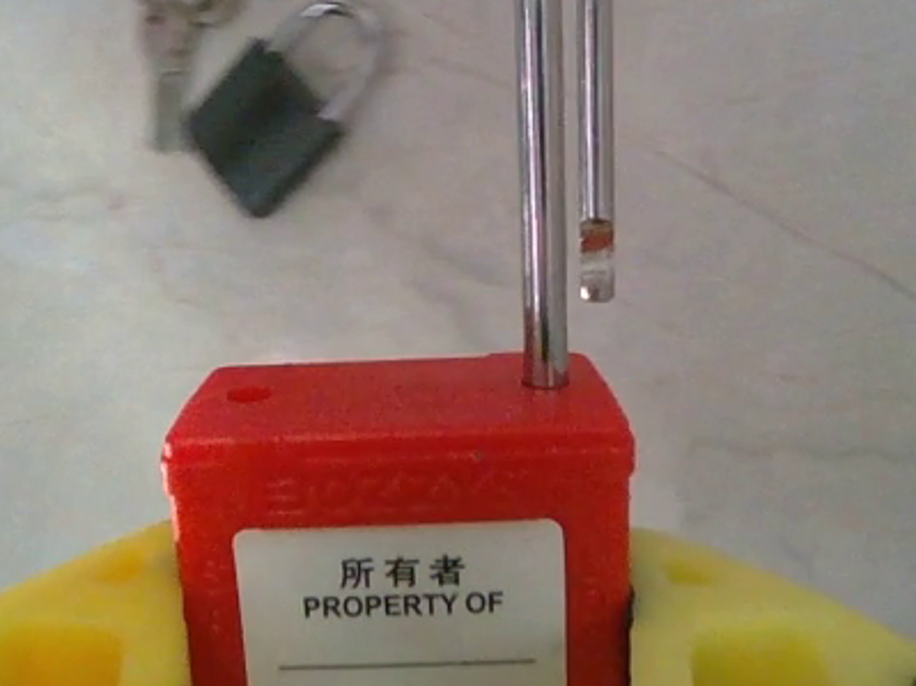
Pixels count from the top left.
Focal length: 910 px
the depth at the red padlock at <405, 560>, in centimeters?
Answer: 7.2 centimeters
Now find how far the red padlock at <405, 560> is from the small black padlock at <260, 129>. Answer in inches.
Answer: 5.7 inches
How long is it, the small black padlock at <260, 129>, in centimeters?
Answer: 5.2 centimeters
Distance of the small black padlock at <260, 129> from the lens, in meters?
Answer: 0.203 meters
